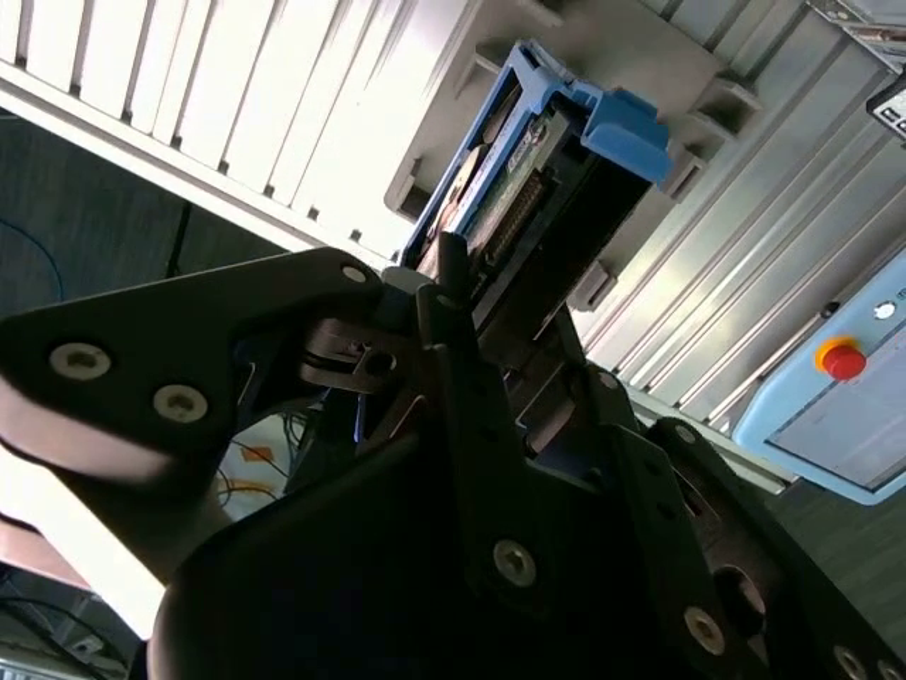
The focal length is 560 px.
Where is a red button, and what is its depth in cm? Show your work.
Location: (843, 361)
Endpoints: (840, 336), (840, 380)
Size in the image = 380 - 336 = 44 px
Actual size ≈ 3.7 cm
Distance = focal length * actual size / size in the image = 560 * 3.7 / 44 = 47.1 cm
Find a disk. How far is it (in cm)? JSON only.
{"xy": [545, 157], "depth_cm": 12.7}
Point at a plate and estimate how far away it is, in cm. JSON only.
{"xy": [595, 43], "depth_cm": 39.0}
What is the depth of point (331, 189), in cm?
46.1
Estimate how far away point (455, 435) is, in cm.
8.3
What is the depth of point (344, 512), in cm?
7.0
